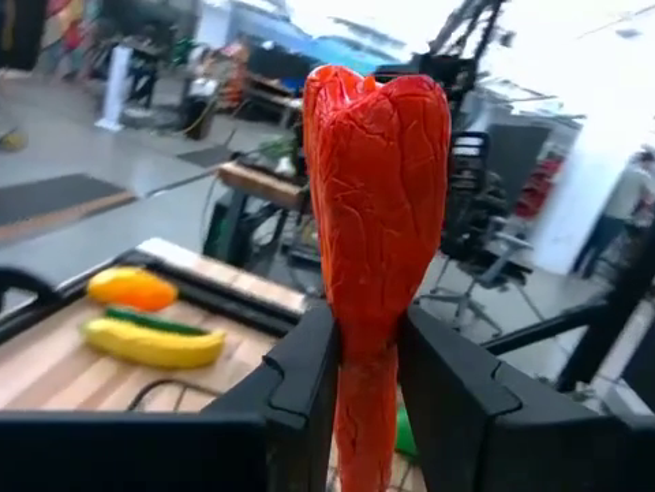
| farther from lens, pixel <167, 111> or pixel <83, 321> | pixel <167, 111> |
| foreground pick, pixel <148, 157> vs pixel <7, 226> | pixel <7, 226> |
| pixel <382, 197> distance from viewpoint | 0.09 meters |
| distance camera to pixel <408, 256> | 0.09 meters |
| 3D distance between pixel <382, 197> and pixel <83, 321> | 0.60 meters |
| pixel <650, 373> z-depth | 2.75 meters |
